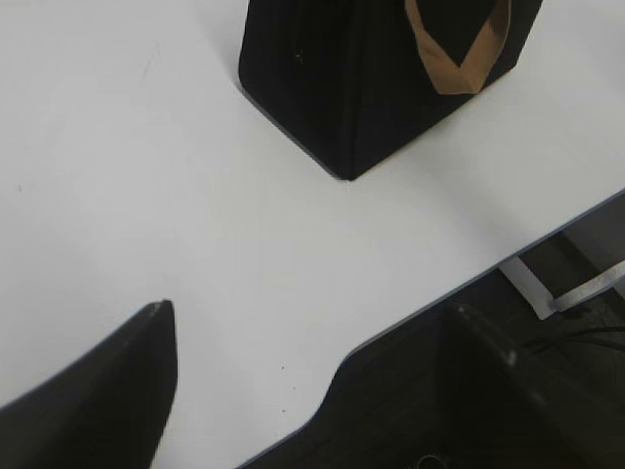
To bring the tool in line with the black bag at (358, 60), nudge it right.
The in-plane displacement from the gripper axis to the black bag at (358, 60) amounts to 1.5 in to the right and 1.7 in up.
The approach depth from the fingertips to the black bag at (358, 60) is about 10.4 in.
